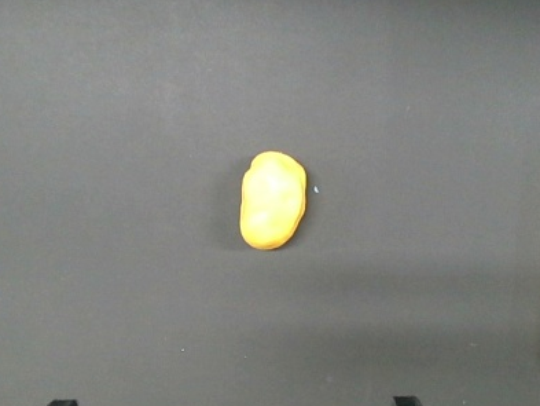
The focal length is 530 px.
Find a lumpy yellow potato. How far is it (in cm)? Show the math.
Location: (274, 183)
Edges: (270, 248), (275, 152)
Apparent span = √((275 − 270)² + (248 − 152)²) = 96 px
True span ≈ 9.1 cm
Distance from the camera = focal length × true span / apparent span = 530 × 9.1 / 96 = 50.2 cm
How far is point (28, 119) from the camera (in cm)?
53.6
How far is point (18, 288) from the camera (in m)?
0.565
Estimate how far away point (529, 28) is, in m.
0.512
